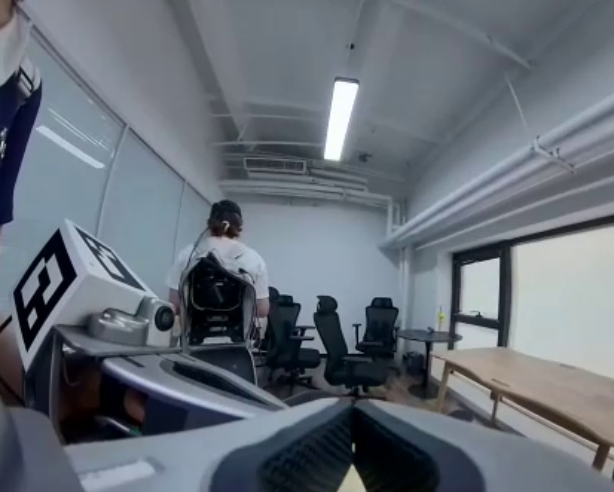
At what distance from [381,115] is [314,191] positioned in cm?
159.5

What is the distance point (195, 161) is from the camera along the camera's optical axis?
119.58 inches

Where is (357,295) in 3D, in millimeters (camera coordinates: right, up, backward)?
(885, -857, -3832)

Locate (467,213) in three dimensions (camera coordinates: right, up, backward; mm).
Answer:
(1664, 410, -2037)

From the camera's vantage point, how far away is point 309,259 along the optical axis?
401.2cm

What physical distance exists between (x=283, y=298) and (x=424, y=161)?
3097 millimetres

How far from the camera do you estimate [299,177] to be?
379.3 centimetres

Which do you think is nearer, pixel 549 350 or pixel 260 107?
pixel 549 350

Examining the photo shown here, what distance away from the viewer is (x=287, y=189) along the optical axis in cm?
388.8

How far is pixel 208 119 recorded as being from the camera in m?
3.203

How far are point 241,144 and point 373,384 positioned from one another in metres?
4.080

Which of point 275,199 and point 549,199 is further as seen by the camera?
point 275,199

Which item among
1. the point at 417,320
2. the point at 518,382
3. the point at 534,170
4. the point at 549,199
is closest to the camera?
the point at 518,382

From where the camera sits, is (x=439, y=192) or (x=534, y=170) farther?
(x=439, y=192)

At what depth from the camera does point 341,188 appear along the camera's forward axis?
12.508 ft

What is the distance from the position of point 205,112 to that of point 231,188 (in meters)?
1.281

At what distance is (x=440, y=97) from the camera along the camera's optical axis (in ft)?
7.199

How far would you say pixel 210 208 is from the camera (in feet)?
11.976

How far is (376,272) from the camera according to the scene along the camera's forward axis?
12.817 ft

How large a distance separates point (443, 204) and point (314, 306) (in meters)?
2.676

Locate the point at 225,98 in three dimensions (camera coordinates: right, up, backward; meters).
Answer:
(-1.094, 1.925, -2.765)

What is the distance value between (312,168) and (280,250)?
1.515m

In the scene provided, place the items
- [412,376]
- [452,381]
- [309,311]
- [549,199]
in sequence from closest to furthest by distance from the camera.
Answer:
[549,199], [452,381], [412,376], [309,311]
